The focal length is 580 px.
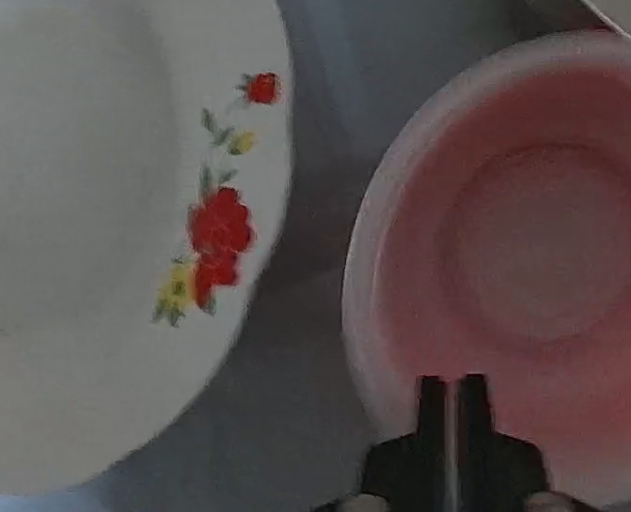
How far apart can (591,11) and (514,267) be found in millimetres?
77

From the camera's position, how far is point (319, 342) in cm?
17.3

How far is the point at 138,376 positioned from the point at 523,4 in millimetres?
174

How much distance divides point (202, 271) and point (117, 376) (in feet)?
0.114

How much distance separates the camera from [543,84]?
12.5cm

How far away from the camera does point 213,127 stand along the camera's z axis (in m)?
0.144

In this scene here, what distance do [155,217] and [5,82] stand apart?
74mm

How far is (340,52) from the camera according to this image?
0.181m

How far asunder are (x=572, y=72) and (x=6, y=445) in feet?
0.564

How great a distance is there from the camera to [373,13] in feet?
0.599

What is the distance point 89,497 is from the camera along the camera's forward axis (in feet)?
0.549

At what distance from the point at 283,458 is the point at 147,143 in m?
0.101

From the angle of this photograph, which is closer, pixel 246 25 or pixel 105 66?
pixel 246 25

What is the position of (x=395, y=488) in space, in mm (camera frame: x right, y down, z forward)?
(11, 37, 86)

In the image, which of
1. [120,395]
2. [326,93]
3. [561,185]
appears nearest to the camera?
[120,395]

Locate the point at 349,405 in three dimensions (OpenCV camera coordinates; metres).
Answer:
(0.009, 0.045, 0.171)

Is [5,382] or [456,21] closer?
[5,382]

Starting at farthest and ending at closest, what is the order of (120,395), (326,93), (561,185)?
(326,93) → (561,185) → (120,395)

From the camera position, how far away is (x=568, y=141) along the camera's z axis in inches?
5.82

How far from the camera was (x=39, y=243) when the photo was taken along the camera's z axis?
0.532 feet

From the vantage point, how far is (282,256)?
0.175 metres

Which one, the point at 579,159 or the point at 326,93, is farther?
the point at 326,93

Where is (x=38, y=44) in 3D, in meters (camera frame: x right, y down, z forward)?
(-0.093, -0.065, 0.163)
